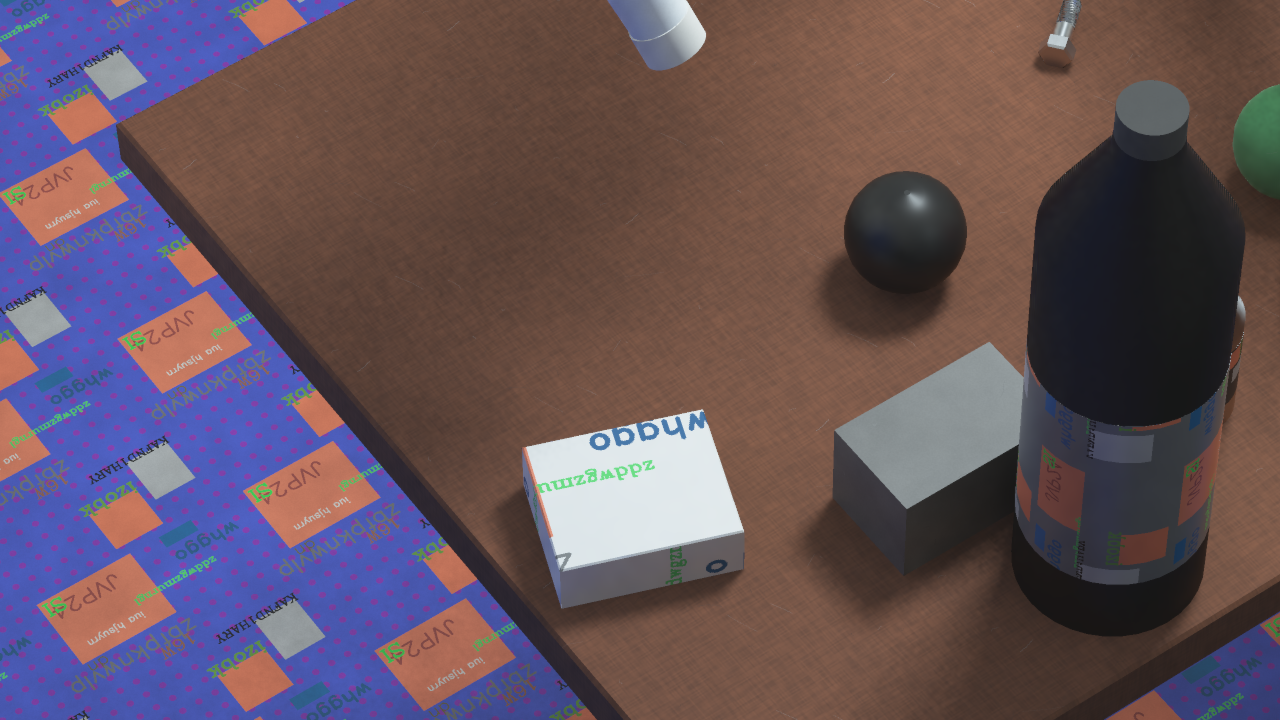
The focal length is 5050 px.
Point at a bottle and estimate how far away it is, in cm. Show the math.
Location: (1126, 374)
Edge pixels: (1026, 345), (1228, 370)
Span in pixels = √((1228 - 1026)² + (370 - 345)²) = 204 px
True span ≈ 8.6 cm
Depth = focal length · true span / span in pixels = 5050 · 8.6 / 204 = 212.9 cm
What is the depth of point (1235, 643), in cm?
319.9
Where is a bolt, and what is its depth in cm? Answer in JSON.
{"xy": [1061, 36], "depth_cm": 247.9}
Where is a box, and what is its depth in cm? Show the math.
Location: (633, 508)
Edge pixels: (537, 529), (728, 487)
Span in pixels = √((728 - 537)² + (529 - 487)²) = 196 px
True span ≈ 8.9 cm
Depth = focal length · true span / span in pixels = 5050 · 8.9 / 196 = 229.3 cm
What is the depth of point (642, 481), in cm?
229.5
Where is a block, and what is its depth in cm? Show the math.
Location: (933, 459)
Edge pixels: (848, 514), (1020, 416)
Span in pixels = √((1020 - 848)² + (514 - 416)²) = 198 px
True span ≈ 9.2 cm
Depth = focal length · true span / span in pixels = 5050 · 9.2 / 198 = 234.6 cm
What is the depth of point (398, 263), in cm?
241.5
